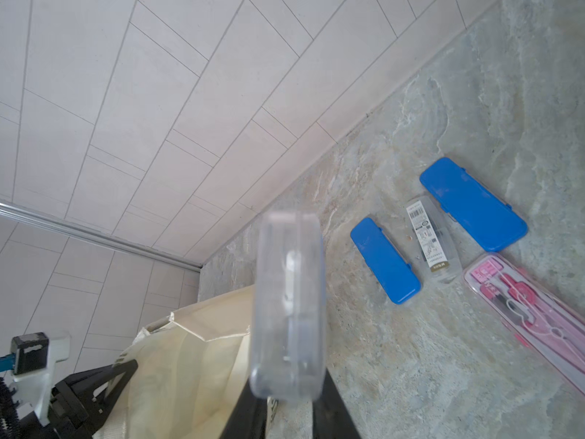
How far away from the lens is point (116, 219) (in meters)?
0.78

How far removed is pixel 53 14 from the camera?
1.423ft

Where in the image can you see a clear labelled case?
(430,237)

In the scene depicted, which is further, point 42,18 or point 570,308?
point 42,18

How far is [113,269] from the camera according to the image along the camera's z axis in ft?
2.77

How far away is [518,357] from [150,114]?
2.423 ft

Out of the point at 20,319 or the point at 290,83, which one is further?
the point at 20,319

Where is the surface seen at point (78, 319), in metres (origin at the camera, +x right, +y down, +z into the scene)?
(-0.650, 0.283, 0.714)

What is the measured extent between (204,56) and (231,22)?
7.9 centimetres

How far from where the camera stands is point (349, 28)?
18.96 inches

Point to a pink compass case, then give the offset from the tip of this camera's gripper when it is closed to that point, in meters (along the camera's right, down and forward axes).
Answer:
(554, 334), offset (0.269, 0.054, 0.159)

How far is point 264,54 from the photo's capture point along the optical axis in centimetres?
49.4

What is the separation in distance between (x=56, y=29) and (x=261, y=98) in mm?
377

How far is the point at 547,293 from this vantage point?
0.892 ft

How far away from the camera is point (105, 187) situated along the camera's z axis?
0.69 metres

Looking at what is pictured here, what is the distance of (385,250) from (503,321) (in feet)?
0.56

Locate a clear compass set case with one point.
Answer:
(287, 303)

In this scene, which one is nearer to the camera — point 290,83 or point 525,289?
point 525,289

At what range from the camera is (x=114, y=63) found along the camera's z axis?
48.8 centimetres

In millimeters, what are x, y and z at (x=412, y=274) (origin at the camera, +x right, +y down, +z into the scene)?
(180, 79, 372)
